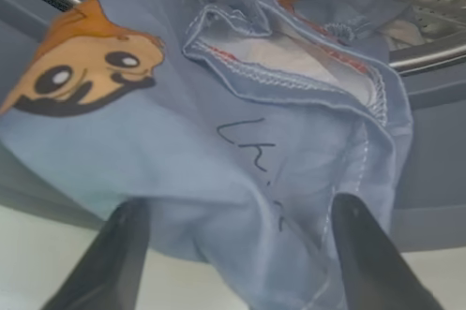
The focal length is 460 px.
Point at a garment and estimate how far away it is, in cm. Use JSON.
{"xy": [146, 125], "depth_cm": 10.1}
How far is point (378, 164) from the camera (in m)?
0.13
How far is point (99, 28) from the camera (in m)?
0.12
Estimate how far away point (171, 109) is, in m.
0.11
